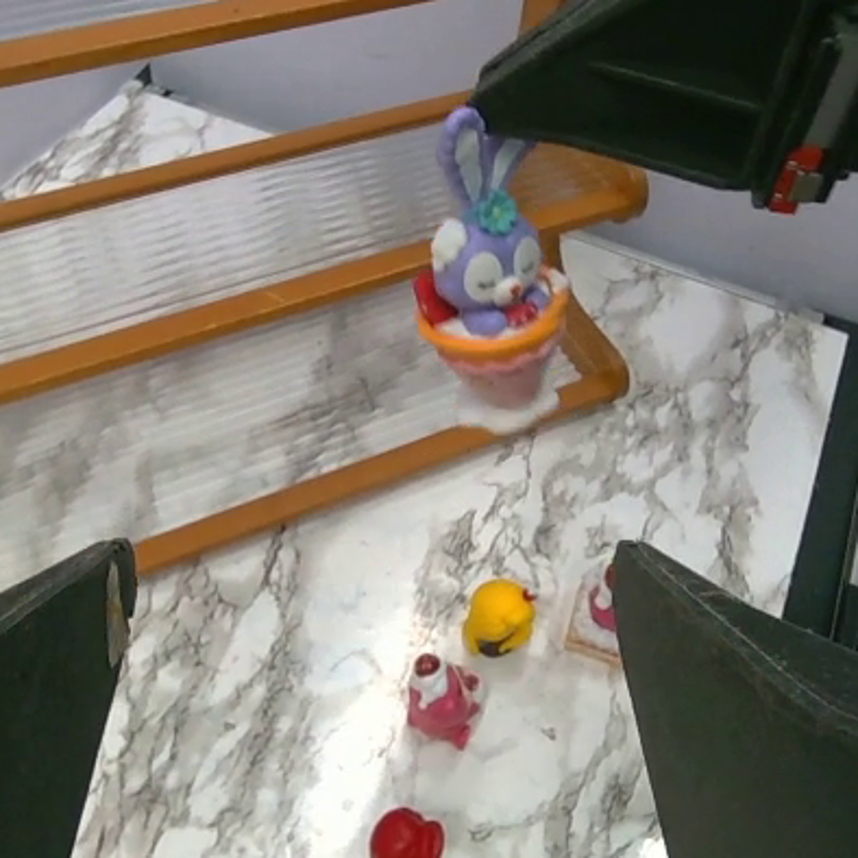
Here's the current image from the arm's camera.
### What would you say the width of the yellow toy seen at 499,619 is?
around 38 mm

### Which is the more faraway one, the pink toy seen at 447,693 or the purple bunny seen at 484,253?
the pink toy

### In this image, which is closer: the yellow toy seen at 499,619 or the red toy seen at 408,841?
the red toy

